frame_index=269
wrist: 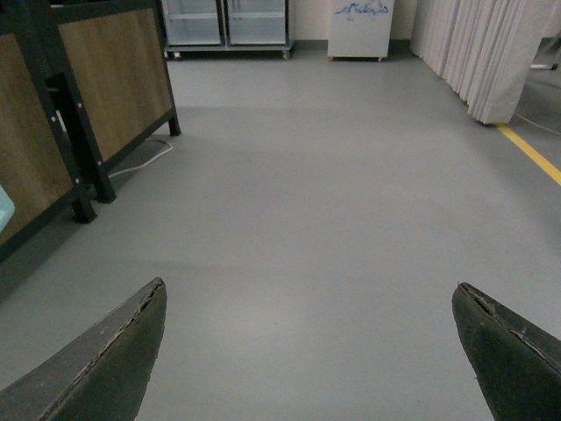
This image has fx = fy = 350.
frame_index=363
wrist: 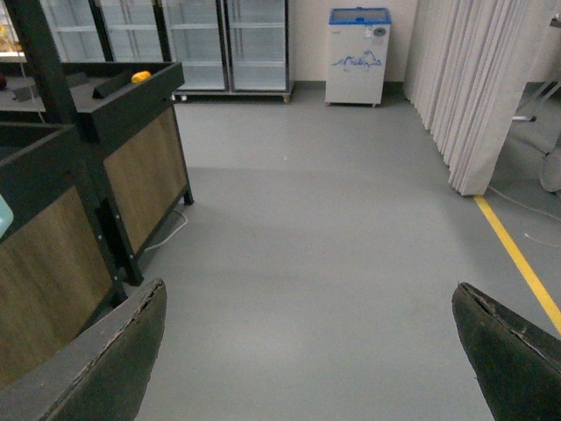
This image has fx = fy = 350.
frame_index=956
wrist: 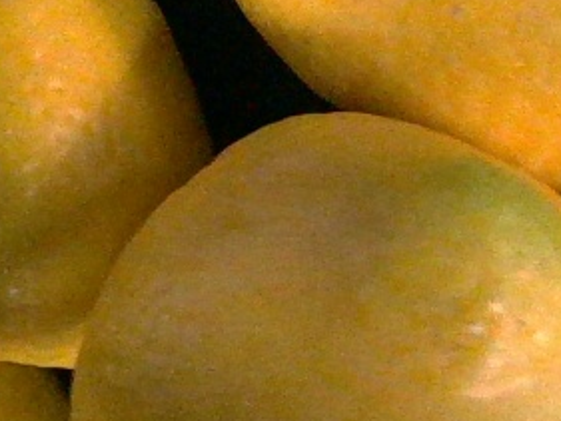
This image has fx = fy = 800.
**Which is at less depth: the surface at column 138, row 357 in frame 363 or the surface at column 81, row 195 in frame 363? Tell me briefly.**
Should be the surface at column 138, row 357 in frame 363.

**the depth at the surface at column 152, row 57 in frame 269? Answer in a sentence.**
It's 1.511 m away.

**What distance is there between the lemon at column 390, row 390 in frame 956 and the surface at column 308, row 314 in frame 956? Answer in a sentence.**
I'd say 0.009 m.

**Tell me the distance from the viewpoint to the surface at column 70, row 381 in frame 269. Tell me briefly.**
Somewhere near 0.062 m.

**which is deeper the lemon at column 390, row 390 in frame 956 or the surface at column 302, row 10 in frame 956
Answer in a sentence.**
The surface at column 302, row 10 in frame 956 sits farther back.

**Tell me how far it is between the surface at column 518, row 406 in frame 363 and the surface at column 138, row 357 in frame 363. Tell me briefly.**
0.087 m or so.

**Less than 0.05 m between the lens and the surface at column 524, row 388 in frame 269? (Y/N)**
N.

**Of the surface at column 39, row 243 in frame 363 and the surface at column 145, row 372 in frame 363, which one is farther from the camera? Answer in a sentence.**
The surface at column 39, row 243 in frame 363 is more distant.

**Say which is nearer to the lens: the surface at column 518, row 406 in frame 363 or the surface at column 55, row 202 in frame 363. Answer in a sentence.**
The surface at column 518, row 406 in frame 363 is nearer the lens.

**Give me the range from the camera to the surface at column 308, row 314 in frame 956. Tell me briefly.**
Roughly 0.066 m.

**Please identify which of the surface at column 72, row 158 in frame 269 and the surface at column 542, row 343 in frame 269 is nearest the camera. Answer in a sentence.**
The surface at column 542, row 343 in frame 269 is closest.

